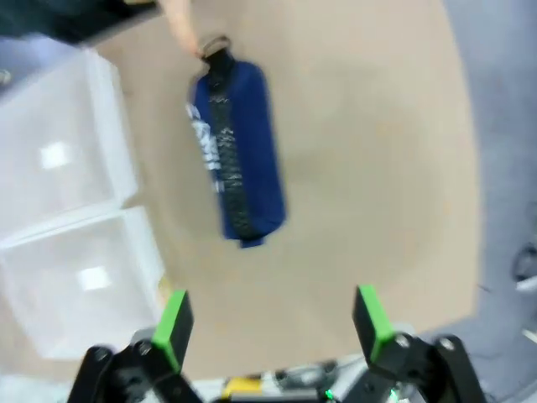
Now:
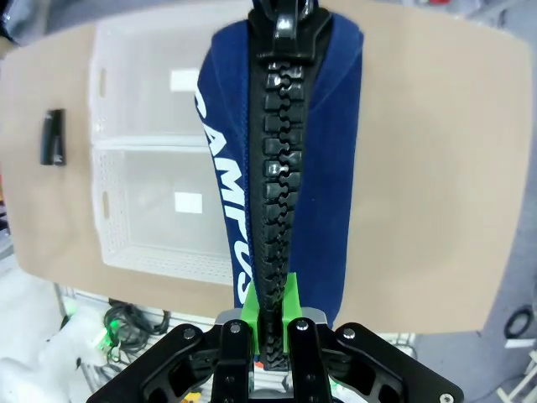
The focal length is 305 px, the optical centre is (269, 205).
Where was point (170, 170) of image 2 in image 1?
[68, 251]
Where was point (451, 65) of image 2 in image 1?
[326, 25]
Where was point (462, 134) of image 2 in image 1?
[367, 103]
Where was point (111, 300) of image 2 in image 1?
hidden
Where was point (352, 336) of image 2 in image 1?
on the gripper
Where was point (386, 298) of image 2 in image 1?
[340, 319]
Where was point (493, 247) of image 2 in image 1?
[455, 221]
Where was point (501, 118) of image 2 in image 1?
[413, 66]
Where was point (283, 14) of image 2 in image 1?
moved
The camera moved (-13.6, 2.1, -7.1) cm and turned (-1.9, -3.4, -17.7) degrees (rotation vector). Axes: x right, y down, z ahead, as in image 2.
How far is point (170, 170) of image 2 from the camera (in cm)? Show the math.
Match in image 1: (68, 251)
Lens distortion: too large to triangulate
Estimated depth ≈ 50.8 cm
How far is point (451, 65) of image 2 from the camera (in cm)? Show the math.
Match in image 1: (326, 25)
Lens distortion: too large to triangulate
Estimated depth ≈ 40.0 cm
